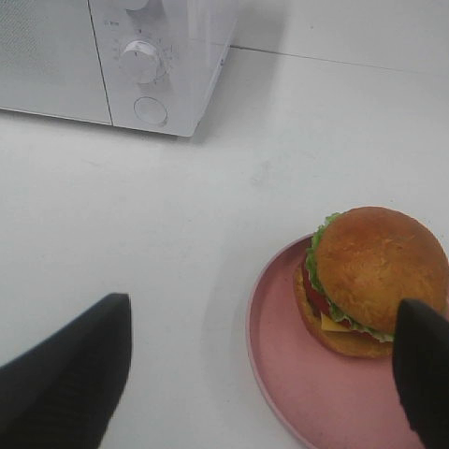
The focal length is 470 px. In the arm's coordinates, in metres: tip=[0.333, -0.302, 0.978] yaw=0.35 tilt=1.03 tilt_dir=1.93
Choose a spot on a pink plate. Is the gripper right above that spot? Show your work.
Pink plate: pixel (293, 369)
Spot straight below the gripper: below the image
Offset right in the image ~ 0.022 m
Offset up in the image ~ 0.074 m
Image right, in the arm's axes = (cos(yaw), sin(yaw)) = (cos(0.35), sin(0.35)) = (0.939, 0.343)
Image up, in the arm's axes = (-sin(yaw), cos(yaw)) = (-0.343, 0.939)
Move = offset right * image right + offset up * image up = 0.022 * (0.939, 0.343) + 0.074 * (-0.343, 0.939) = (-0.005, 0.077) m
New position = tip + move = (0.333, -0.302) + (-0.005, 0.077) = (0.328, -0.225) m
Distance to move = sqrt((-0.005)**2 + 0.077**2) = 0.077 m
Lined up (within 0.02 m)? 0.077 >= 0.02, so no
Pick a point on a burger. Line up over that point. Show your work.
Burger: pixel (373, 277)
Spot straight below the gripper: below the image
Offset right in the image ~ 0.074 m
Offset up in the image ~ 0.109 m
Image right, in the arm's axes = (cos(yaw), sin(yaw)) = (cos(0.35), sin(0.35)) = (0.939, 0.343)
Image up, in the arm's axes = (-sin(yaw), cos(yaw)) = (-0.343, 0.939)
Move = offset right * image right + offset up * image up = 0.074 * (0.939, 0.343) + 0.109 * (-0.343, 0.939) = (0.032, 0.128) m
New position = tip + move = (0.333, -0.302) + (0.032, 0.128) = (0.365, -0.174) m
Distance to move = sqrt(0.032**2 + 0.128**2) = 0.132 m
Lined up before the move (within 0.02 m)? 0.132 >= 0.02, so no
